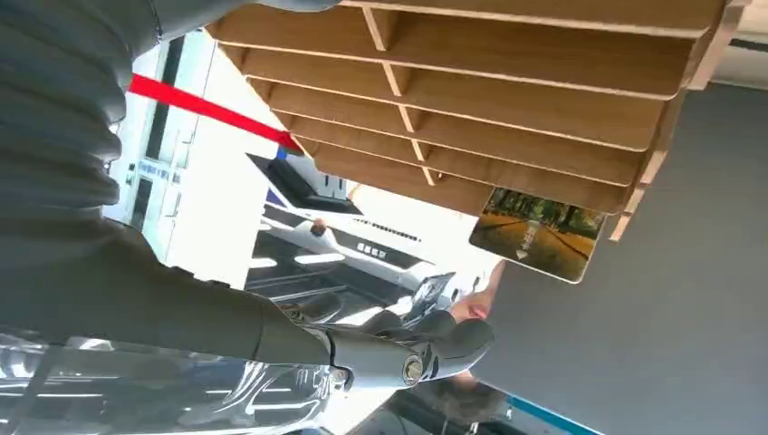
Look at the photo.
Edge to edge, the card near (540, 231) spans 3.6 centimetres.
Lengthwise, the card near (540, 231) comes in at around 5.4 centimetres.
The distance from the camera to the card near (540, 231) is 19.2 centimetres.
